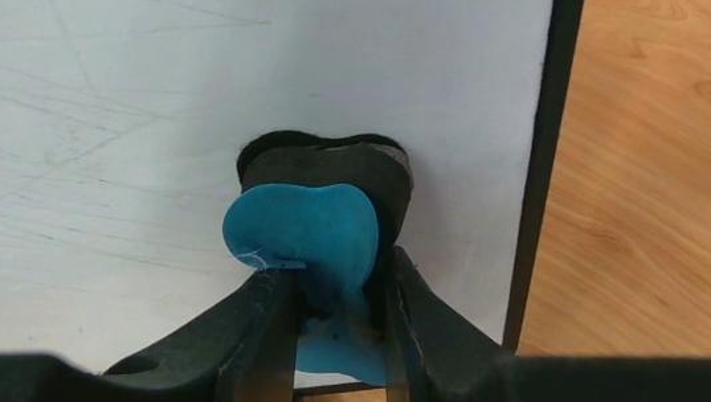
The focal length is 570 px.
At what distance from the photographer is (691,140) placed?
0.242 m

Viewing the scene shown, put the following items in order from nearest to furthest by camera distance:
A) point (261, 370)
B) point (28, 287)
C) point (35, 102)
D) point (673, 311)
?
point (261, 370), point (35, 102), point (28, 287), point (673, 311)

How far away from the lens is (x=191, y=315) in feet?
0.542

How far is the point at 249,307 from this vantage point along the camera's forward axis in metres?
0.102

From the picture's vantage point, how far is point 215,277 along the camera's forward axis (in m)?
0.152

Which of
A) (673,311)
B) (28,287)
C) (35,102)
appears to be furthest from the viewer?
(673,311)

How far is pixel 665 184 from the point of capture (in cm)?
24.1

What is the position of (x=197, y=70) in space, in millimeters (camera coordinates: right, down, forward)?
(-29, -24, 105)

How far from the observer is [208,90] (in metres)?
0.108

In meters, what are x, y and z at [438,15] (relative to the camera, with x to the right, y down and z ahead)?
(0.014, -0.032, 0.096)

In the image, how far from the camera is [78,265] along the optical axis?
14.6 cm

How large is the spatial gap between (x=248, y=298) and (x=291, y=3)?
54 millimetres

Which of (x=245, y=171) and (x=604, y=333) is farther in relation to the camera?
(x=604, y=333)

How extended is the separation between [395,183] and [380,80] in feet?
0.071

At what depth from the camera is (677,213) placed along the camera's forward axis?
0.239 meters

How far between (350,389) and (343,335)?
106 mm

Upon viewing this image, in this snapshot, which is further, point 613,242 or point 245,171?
point 613,242

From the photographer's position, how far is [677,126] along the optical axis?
0.798 feet

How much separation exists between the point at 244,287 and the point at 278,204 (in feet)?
0.059

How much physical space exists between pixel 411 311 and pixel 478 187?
0.132ft

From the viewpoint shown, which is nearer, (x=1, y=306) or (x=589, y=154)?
(x=1, y=306)

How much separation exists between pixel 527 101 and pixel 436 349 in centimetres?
5.4

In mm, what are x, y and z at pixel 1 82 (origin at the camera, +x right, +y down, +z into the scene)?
(-66, -22, 106)
